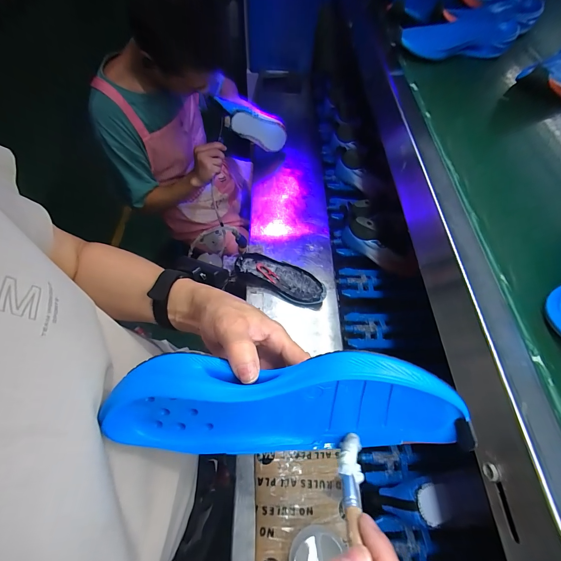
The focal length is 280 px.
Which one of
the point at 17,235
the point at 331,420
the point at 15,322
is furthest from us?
the point at 331,420

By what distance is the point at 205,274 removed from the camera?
0.366 metres

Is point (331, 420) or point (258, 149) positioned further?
point (258, 149)

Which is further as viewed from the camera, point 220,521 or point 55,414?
point 220,521

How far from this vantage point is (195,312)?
0.311m

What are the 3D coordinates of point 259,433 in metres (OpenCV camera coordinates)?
(-0.018, 0.136, 0.251)

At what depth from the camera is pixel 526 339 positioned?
11.84 inches

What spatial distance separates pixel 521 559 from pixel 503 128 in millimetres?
788

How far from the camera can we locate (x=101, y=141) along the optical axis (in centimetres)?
73.7

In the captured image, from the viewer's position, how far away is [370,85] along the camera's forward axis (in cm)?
100.9

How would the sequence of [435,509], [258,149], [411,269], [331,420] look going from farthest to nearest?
1. [258,149]
2. [411,269]
3. [435,509]
4. [331,420]

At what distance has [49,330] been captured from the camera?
0.202m

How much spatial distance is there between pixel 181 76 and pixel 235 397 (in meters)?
0.743

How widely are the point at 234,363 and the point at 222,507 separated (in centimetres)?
47.2

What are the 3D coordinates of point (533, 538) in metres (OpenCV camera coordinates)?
(0.434, 0.442, 0.486)

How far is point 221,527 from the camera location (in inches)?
20.31

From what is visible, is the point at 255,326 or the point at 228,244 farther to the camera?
the point at 228,244

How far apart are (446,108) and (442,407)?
1.919ft

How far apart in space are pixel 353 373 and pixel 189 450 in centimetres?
15.7

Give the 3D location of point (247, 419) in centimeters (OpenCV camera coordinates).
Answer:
(-2.8, 12.1, 24.5)

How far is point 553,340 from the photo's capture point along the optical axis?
301 mm

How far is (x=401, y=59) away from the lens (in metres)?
0.619

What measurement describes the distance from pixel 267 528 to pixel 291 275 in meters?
0.529
